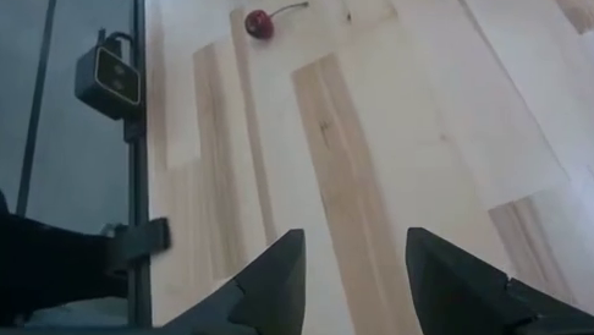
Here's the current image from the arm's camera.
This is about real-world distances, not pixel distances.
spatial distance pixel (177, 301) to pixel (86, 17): 242.1 cm
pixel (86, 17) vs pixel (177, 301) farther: pixel (86, 17)
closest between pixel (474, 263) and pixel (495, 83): pixel (474, 263)
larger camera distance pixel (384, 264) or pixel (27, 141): pixel (27, 141)
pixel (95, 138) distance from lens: 175.9 cm
